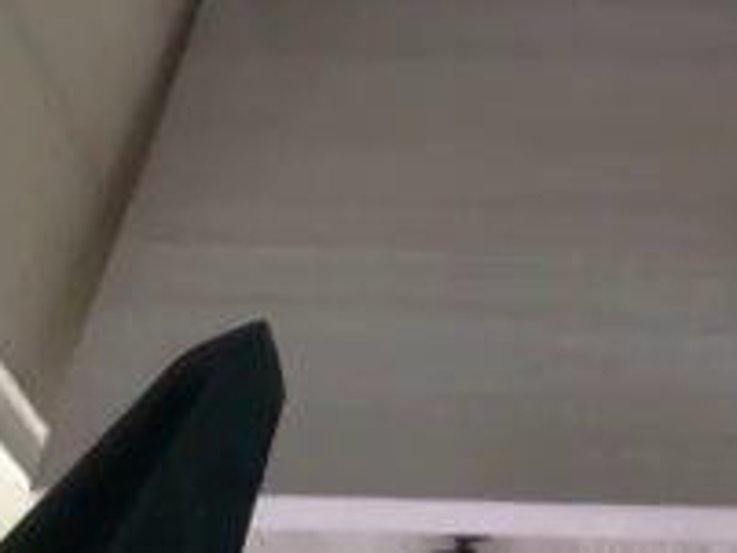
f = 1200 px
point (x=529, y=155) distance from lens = 60.5 centimeters.
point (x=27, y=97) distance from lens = 57.7 centimeters.
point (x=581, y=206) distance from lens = 58.0 centimeters.
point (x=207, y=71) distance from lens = 67.8 centimeters.
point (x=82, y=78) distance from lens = 62.0 centimeters.
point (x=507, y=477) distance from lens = 48.9 centimeters.
